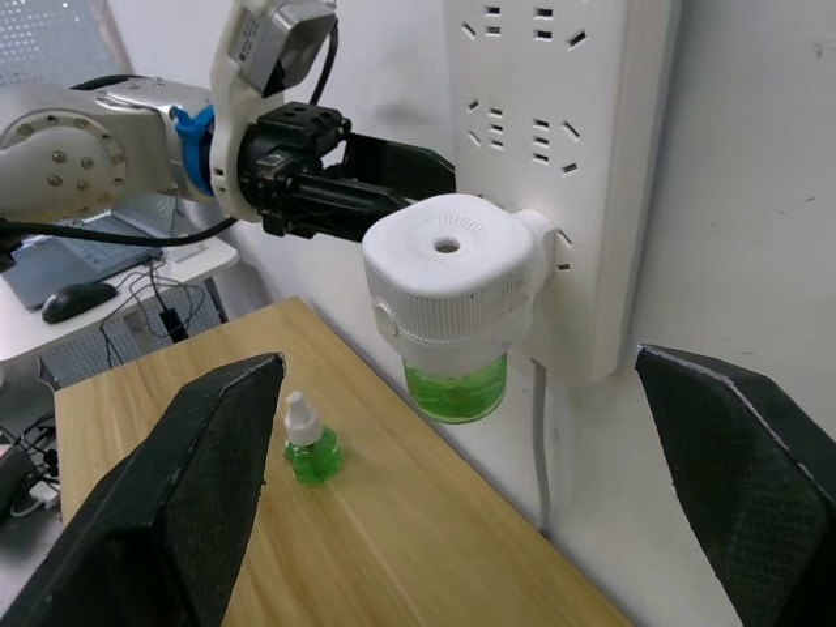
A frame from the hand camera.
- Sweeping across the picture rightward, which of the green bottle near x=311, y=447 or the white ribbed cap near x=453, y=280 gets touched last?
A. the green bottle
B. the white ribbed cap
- B. the white ribbed cap
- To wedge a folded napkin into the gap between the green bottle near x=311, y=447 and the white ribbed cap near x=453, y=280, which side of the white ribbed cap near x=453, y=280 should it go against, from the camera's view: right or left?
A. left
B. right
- A. left
